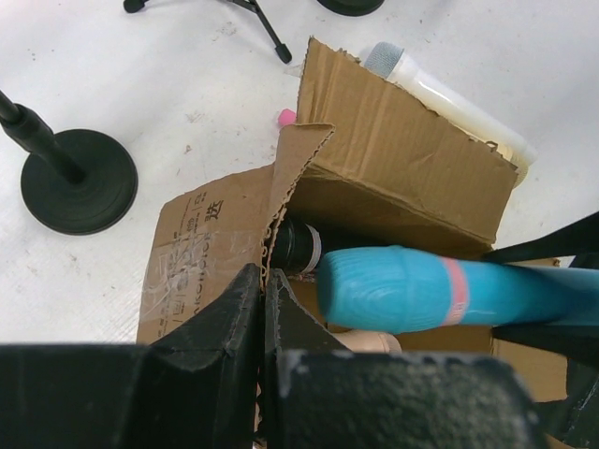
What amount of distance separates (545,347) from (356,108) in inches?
6.06

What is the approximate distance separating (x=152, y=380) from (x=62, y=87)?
481 mm

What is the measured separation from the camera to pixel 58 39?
0.431 m

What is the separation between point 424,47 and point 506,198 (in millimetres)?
284

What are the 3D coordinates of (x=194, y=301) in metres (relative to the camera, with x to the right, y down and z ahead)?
(-0.043, 0.032, 0.164)

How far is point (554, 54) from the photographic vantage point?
0.568m

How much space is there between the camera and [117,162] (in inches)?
15.89

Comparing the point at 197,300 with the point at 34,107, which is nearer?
the point at 197,300

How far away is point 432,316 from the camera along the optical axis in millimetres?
198

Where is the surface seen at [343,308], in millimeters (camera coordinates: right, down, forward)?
(20, 39, 188)

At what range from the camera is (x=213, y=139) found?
44.4 centimetres

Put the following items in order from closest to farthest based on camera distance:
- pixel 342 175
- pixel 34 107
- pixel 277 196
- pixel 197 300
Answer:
pixel 277 196 → pixel 197 300 → pixel 342 175 → pixel 34 107

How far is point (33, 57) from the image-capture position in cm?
42.1

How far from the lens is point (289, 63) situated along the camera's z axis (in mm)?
483

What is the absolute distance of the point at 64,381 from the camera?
0.030 m

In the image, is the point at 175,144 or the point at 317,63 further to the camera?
the point at 175,144

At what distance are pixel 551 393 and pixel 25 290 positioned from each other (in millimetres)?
471
